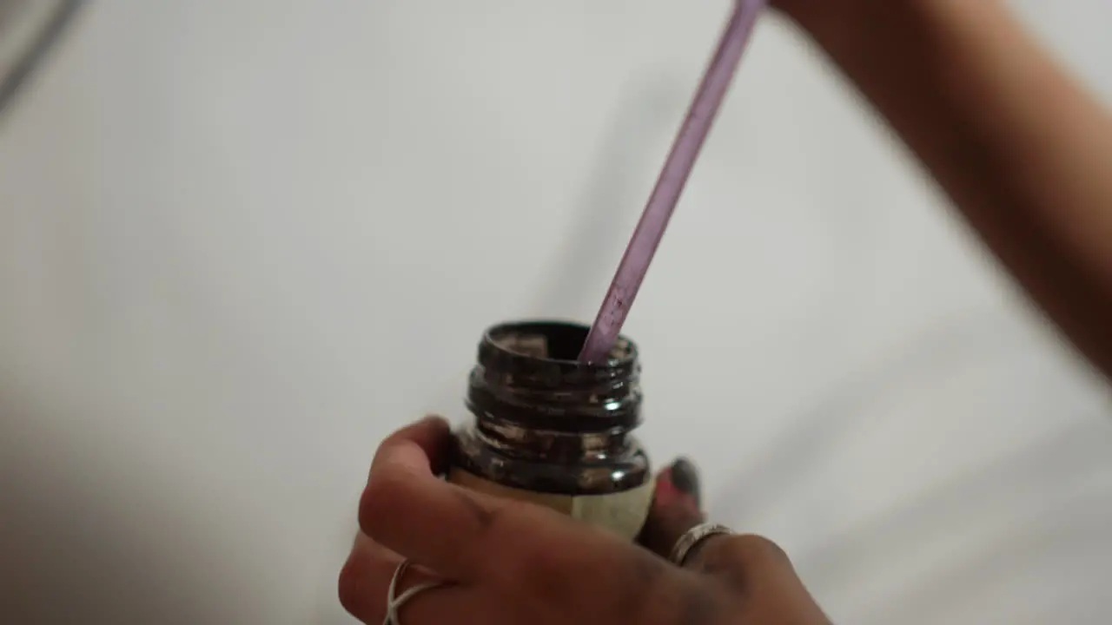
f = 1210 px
To grasp the glass bottle, what opening width is needed (cm)? Leave out the unit. -> 4.5
Measure longest side of the bottle opening. Measure in cm. Leave out the unit. -> 3.5
